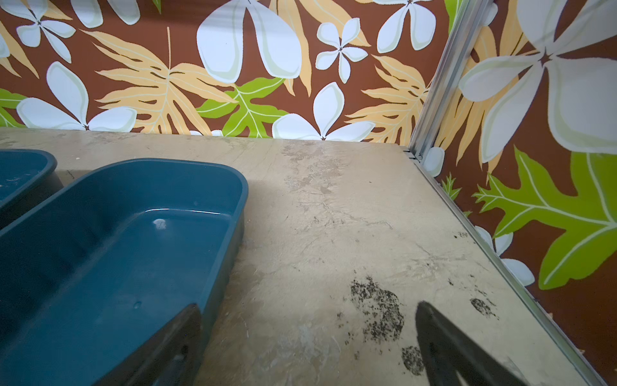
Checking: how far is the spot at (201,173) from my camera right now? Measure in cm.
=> 24.7cm
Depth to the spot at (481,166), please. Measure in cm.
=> 36.1cm
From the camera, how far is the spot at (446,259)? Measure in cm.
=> 25.5cm
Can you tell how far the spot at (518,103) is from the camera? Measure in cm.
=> 30.4cm
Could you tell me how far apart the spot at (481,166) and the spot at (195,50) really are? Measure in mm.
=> 531mm
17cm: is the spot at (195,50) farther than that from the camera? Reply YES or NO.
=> YES
